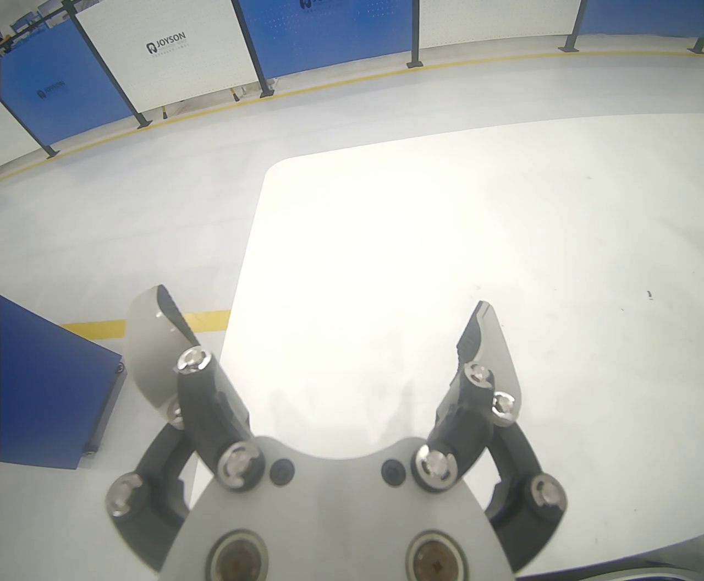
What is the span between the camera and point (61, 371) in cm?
83.3

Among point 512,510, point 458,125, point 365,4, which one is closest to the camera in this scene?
point 512,510

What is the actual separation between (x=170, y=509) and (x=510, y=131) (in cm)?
64.3

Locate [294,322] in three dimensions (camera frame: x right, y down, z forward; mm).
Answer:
(-57, 39, 316)

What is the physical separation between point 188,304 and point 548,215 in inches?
54.81

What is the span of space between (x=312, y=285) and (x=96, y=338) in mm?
1508

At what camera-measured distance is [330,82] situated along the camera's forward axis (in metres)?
2.51

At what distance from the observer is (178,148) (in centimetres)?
235.0

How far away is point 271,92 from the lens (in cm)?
264.6

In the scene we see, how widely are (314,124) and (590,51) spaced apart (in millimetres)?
2653

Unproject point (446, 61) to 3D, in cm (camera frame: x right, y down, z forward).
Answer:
(96.0, -209.9, 230.0)

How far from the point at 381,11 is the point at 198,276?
2656 mm

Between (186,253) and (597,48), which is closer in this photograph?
(186,253)

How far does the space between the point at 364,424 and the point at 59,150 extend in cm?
503.8

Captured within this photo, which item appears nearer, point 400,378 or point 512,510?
point 512,510

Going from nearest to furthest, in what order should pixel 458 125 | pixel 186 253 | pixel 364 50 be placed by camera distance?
pixel 186 253 < pixel 458 125 < pixel 364 50

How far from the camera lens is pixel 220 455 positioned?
65 mm

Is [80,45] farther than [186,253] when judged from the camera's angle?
Yes

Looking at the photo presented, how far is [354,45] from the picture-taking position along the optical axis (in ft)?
7.69

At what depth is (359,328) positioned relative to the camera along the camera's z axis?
11.71 inches

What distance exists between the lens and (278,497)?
56 mm

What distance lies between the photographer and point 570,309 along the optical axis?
0.27 meters

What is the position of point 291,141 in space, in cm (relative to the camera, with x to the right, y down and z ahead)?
(-38.9, -115.0, 201.1)
